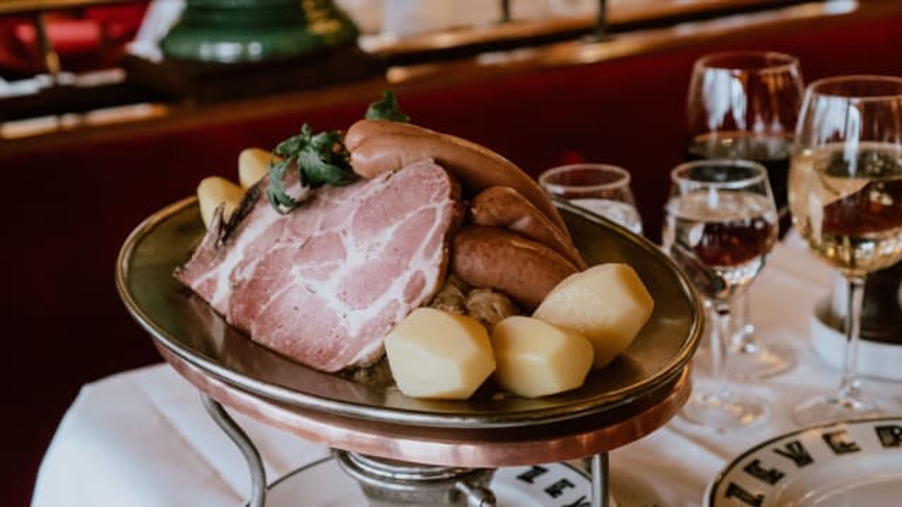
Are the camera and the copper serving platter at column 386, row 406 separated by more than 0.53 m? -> Yes.
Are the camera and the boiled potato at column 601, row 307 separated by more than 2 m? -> No.
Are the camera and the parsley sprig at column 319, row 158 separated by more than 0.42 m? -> Yes.
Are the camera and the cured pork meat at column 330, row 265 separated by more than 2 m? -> No.
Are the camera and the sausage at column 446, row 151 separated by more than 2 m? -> No.
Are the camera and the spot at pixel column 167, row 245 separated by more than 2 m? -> No.
